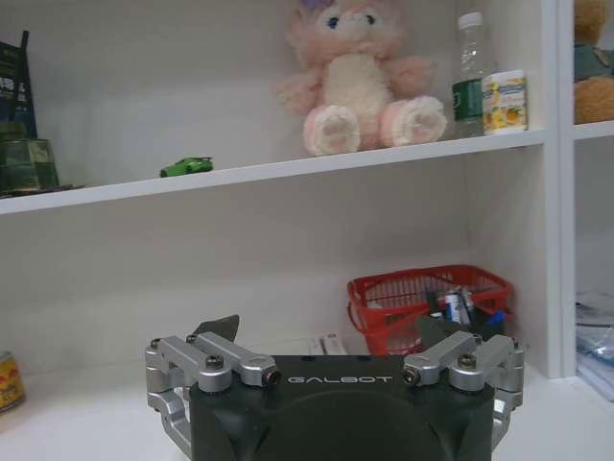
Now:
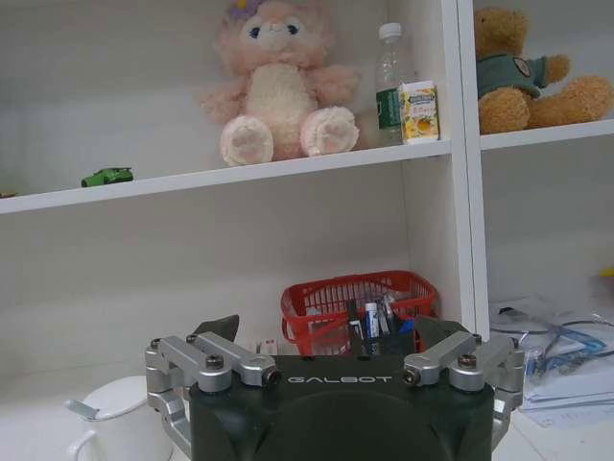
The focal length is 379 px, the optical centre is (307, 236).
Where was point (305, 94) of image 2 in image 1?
[382, 85]
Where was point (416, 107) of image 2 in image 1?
[505, 96]
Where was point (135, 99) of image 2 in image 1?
[200, 91]
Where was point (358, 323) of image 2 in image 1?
[440, 315]
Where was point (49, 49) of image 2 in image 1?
[116, 41]
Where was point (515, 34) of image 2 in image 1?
[596, 23]
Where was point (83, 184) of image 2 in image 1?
[162, 174]
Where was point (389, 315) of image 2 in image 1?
[470, 307]
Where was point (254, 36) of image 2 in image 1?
[332, 25]
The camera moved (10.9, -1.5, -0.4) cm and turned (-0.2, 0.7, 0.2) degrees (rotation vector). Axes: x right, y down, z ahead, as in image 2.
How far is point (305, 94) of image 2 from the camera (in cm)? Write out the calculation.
Match in image 1: (382, 85)
Lens distortion: small
With the camera's turn undone = (382, 85) rotated by (0.2, -0.7, -0.2) degrees = (377, 84)
Disparity in x = 377 − 305 = 72 px
Pixels from centre = 377 − 307 = 70 px
Depth = (focal length × move right − pixels from centre × move ahead) / disparity = (379 × 10.9 − 70 × (-0.4)) / 72 = (4131.1 − (-28)) / 72 = 4159.1 / 72 = 57.8 cm
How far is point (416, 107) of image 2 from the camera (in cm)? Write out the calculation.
Match in image 1: (505, 96)
Lens distortion: small
With the camera's turn undone = (505, 96) rotated by (0.2, -0.7, -0.2) degrees = (499, 95)
Disparity in x = 499 − 416 = 83 px
Pixels from centre = 499 − 307 = 192 px
Depth = (focal length × move right − pixels from centre × move ahead) / disparity = (379 × 10.9 − 192 × (-0.4)) / 83 = (4131.1 − (-76.8)) / 83 = 4207.9 / 83 = 50.7 cm
